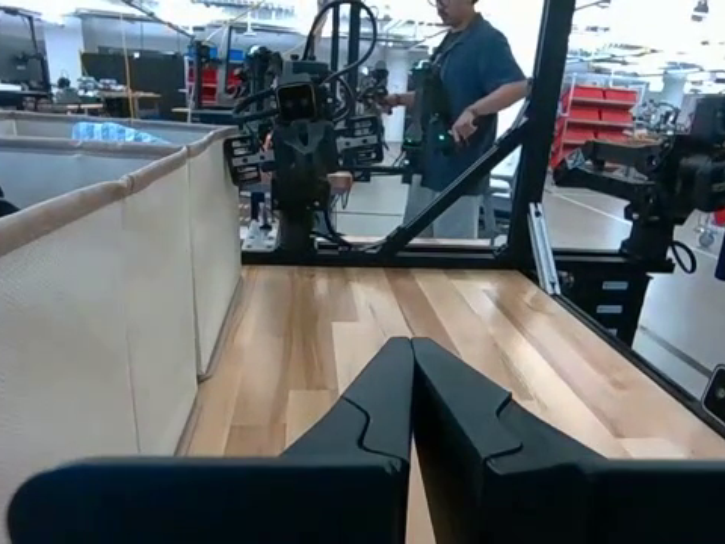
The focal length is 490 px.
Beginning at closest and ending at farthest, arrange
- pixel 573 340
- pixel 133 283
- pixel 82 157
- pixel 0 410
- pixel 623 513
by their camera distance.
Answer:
pixel 623 513, pixel 0 410, pixel 133 283, pixel 82 157, pixel 573 340

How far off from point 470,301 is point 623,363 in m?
0.21

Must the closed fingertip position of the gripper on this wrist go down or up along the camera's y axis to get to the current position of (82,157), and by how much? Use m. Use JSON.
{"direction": "up", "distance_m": 0.103}

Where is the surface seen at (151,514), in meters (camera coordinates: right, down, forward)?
(-0.015, 0.017, 0.034)

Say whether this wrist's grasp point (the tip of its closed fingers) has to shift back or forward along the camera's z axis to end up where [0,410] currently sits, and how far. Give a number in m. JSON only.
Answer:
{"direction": "forward", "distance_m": 0.039}

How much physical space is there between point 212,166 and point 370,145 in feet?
0.68

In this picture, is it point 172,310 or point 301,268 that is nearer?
point 172,310

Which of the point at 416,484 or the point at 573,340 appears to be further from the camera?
the point at 573,340

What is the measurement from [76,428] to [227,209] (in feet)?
1.29

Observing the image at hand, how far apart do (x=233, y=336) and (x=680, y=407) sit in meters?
0.45

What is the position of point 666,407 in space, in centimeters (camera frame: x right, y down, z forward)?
(28.0, 12.4, 43.9)

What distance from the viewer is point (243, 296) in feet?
2.13

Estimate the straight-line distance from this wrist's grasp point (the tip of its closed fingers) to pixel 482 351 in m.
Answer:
0.45

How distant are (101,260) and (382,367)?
0.581 feet

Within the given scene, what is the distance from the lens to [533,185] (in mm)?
775

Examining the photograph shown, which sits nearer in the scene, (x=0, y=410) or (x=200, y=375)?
(x=0, y=410)

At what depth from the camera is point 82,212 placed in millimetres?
192

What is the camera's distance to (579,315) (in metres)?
0.64

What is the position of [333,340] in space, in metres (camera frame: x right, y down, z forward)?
(-0.032, 0.076, 0.541)

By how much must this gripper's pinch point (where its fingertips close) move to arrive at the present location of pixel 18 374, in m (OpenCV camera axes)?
(-0.122, 0.013, 0.047)

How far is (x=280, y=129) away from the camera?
1.931 feet

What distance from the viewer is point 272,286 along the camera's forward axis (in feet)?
2.27

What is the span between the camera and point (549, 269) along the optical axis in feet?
2.43

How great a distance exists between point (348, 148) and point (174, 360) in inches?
13.76

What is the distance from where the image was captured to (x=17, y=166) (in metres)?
0.35

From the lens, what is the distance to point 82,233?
0.637 ft

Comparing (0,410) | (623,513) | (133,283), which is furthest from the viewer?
(133,283)
